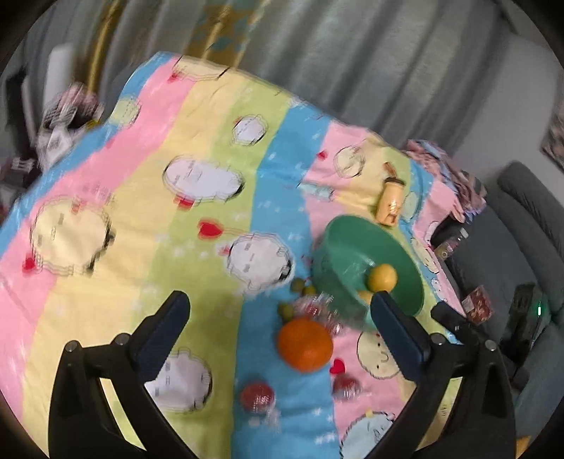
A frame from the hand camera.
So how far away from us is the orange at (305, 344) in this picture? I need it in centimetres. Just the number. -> 20.3
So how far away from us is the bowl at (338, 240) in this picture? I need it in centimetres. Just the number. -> 38.7
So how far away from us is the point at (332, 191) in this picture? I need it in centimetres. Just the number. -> 59.4
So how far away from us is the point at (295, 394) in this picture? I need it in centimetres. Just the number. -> 19.2
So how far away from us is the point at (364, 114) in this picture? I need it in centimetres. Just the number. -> 89.9
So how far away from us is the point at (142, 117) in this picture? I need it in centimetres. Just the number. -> 39.4
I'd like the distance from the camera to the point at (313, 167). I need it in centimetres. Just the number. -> 54.2
